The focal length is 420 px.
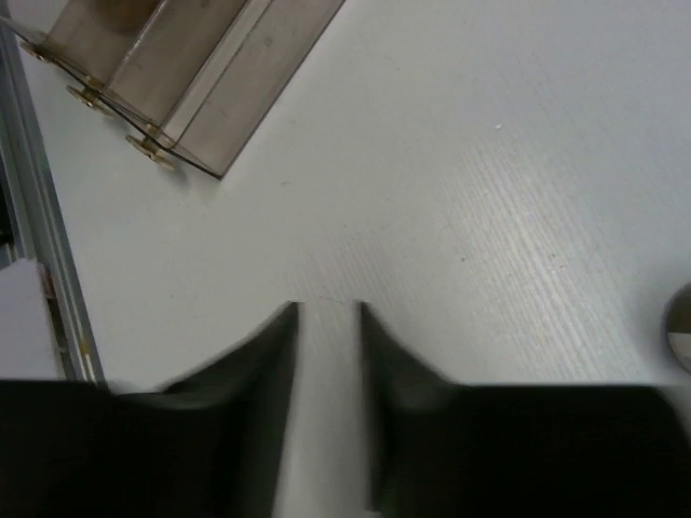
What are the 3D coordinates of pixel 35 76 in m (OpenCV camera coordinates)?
(-0.302, -0.184, 0.407)

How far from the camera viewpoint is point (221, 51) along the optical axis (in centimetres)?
34.3

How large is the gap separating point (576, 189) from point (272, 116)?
217 mm

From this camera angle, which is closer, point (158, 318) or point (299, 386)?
point (299, 386)

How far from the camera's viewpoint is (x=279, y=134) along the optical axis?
31.8 centimetres

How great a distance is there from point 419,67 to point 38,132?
0.359 meters

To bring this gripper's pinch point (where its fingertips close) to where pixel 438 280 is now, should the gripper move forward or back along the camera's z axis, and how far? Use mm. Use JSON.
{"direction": "forward", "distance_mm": 121}

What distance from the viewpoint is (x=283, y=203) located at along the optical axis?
31.0 centimetres

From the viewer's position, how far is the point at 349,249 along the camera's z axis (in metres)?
0.291

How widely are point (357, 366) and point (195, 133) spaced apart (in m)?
0.190

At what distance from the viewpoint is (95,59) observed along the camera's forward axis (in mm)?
361

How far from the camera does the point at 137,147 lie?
29.1 cm

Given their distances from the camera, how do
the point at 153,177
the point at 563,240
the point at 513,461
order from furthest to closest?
the point at 153,177 → the point at 563,240 → the point at 513,461

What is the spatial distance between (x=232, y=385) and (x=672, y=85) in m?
0.298

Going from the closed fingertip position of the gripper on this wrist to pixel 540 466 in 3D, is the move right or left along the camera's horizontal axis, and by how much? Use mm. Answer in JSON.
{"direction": "right", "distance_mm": 20}

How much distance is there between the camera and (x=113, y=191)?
0.359m

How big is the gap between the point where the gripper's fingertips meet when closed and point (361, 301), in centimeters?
13.5

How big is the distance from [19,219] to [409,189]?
363mm

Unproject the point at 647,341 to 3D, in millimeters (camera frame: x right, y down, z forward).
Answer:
(168, 43, 233)

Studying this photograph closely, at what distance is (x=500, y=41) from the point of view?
27.8cm

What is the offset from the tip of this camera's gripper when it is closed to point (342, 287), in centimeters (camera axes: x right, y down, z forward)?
(0.4, -0.1, 13.9)

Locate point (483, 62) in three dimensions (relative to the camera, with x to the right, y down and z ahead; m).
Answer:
(0.092, -0.136, 0.279)

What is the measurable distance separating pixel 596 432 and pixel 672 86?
29.8 centimetres

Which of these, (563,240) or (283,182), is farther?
(283,182)

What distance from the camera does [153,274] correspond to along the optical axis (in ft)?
1.103

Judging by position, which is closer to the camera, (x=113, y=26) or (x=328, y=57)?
(x=328, y=57)

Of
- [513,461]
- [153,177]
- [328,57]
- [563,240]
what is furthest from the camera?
[153,177]
